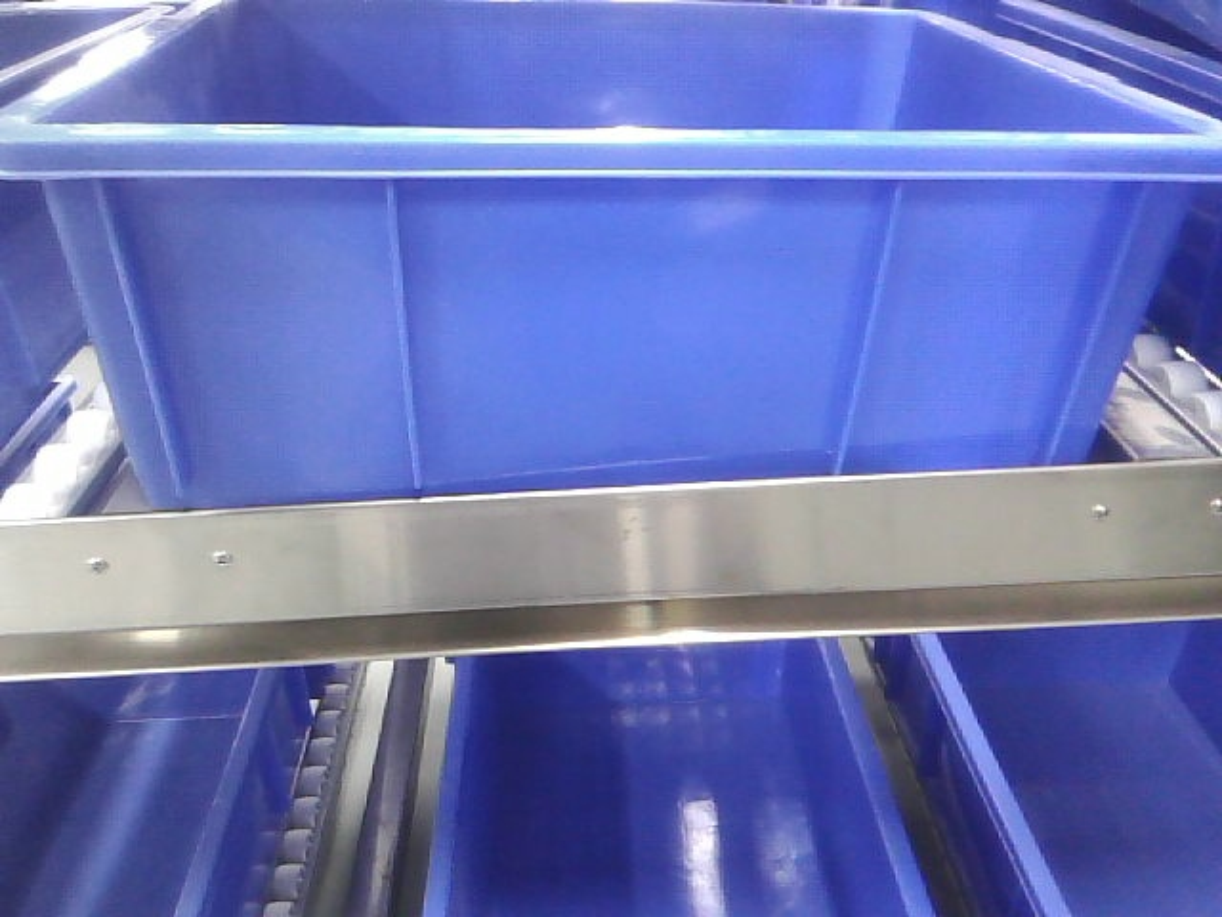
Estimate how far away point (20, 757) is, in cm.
97.9
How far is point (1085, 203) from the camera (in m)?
0.384
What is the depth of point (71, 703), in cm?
98.4
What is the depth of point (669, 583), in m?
0.458
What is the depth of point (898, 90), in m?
0.660
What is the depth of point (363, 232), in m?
0.360
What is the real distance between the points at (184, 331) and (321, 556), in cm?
11.9
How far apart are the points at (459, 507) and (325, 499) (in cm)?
6.0
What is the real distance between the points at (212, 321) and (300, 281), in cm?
4.0
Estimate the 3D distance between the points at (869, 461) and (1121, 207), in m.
0.147
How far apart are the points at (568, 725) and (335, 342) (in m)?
0.717
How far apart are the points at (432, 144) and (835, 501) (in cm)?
23.6
